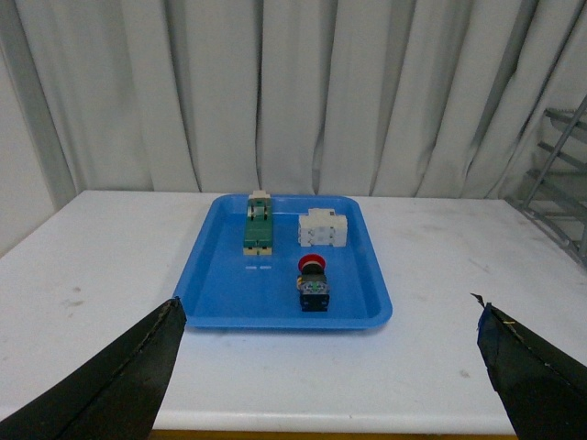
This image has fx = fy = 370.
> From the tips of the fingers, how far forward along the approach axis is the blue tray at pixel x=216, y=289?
30.8 centimetres
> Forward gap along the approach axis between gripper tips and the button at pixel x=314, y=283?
28.6 centimetres
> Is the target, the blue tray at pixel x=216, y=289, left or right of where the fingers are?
Left
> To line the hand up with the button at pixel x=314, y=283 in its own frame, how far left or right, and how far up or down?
1.8 centimetres right and 22.5 centimetres down
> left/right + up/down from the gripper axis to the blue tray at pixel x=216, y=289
11.1 centimetres left and 25.3 centimetres down
